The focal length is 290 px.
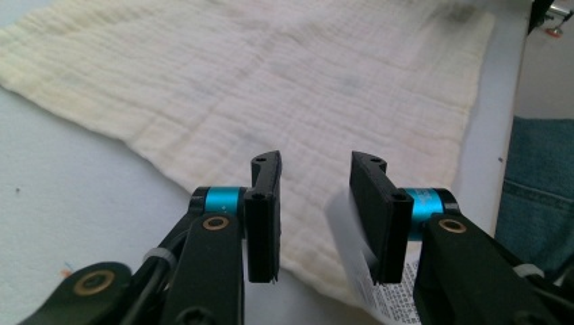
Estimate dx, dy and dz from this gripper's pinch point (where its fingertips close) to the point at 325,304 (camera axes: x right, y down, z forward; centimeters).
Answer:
(0.6, 5.1, 0.7)

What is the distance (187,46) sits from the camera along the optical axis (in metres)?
0.207

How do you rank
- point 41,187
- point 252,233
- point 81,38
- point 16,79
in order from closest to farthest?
point 252,233, point 41,187, point 16,79, point 81,38

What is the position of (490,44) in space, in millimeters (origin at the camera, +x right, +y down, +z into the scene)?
(175, -102, 251)

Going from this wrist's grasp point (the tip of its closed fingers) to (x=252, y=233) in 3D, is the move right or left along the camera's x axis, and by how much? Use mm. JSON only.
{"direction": "left", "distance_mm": 18}

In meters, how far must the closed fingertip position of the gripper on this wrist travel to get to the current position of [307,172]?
0.043

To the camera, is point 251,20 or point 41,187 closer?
point 41,187

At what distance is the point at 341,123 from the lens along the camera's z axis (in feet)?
0.587

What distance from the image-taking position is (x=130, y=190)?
141 millimetres

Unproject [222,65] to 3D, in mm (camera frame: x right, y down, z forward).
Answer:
(-44, -66, 199)

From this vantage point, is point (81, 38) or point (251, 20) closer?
point (81, 38)

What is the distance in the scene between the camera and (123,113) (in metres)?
0.167

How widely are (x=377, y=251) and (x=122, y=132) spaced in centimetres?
14.5

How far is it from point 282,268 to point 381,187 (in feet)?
0.219

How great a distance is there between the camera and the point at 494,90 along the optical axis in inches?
8.46

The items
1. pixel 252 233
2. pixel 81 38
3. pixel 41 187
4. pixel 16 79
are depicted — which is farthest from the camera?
pixel 81 38

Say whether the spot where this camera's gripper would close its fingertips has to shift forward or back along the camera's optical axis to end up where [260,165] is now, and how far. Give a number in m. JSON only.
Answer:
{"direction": "back", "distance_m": 0.021}

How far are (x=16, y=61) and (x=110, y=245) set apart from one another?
147 mm

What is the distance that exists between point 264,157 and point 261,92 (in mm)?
98

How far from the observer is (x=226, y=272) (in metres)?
0.054

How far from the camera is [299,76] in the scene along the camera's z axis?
0.657 ft

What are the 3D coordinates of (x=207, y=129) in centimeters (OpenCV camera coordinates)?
(-4.5, -1.9, 16.6)

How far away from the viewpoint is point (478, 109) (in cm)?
20.1

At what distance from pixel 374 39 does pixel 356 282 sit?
189mm

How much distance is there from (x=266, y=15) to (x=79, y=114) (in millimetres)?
157

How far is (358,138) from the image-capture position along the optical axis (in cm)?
17.4
